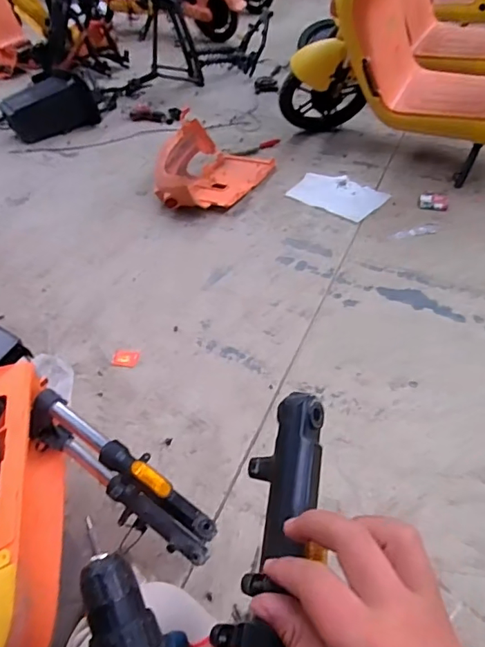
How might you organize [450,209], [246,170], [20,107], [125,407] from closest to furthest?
[125,407] < [450,209] < [246,170] < [20,107]

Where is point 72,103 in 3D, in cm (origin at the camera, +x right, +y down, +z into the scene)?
(-77.6, -100.3, 222.1)

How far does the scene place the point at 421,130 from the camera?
5.749 feet

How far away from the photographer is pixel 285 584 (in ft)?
0.891

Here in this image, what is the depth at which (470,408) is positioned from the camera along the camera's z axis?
1.079 m

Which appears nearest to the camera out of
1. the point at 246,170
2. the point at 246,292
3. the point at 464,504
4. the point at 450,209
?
the point at 464,504

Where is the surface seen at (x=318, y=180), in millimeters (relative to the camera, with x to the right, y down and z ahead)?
(283, -528, 1804)

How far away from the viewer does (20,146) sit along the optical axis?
221.9 centimetres

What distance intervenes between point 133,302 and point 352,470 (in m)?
0.748

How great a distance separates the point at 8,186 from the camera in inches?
77.20

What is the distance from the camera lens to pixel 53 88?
2.175m

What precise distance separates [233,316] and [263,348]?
14.6 centimetres

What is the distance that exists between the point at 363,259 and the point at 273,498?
4.066 feet

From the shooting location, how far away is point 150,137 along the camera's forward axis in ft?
6.749

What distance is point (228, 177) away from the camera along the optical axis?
1.813 metres

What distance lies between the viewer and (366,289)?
1389mm

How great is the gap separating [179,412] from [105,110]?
190.3 cm

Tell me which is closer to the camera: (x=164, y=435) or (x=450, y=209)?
(x=164, y=435)

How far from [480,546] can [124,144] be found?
1912 millimetres

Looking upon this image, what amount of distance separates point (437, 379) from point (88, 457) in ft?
2.584

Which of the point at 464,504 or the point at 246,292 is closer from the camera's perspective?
the point at 464,504

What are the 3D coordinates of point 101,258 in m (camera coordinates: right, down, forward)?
(-0.442, -0.204, 1.525)

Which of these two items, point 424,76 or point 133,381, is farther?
point 424,76
